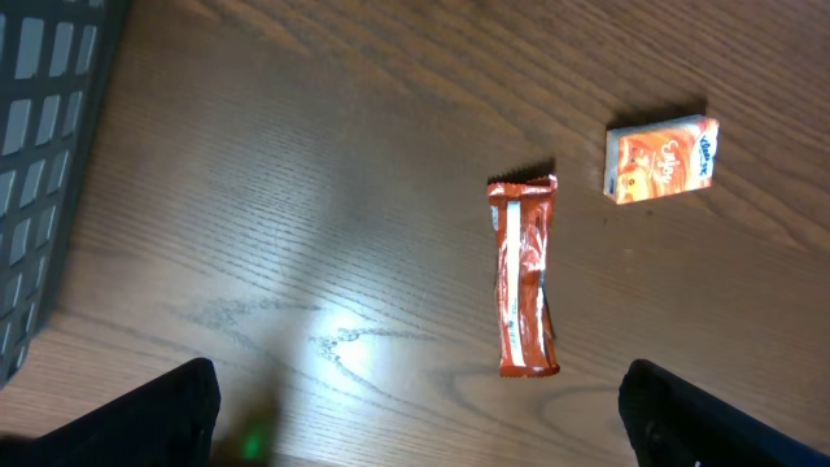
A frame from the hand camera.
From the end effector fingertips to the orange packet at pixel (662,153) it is 11 in.
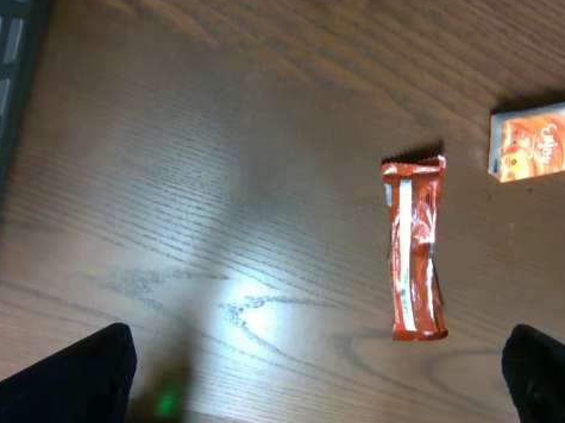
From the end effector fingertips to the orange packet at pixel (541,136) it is 11 in.
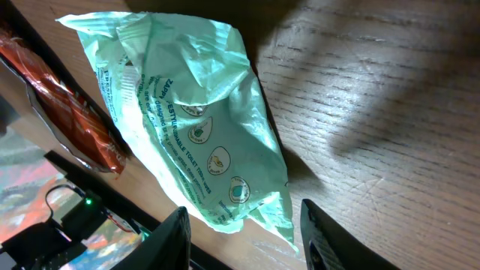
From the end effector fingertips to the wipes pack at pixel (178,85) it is 2 in.
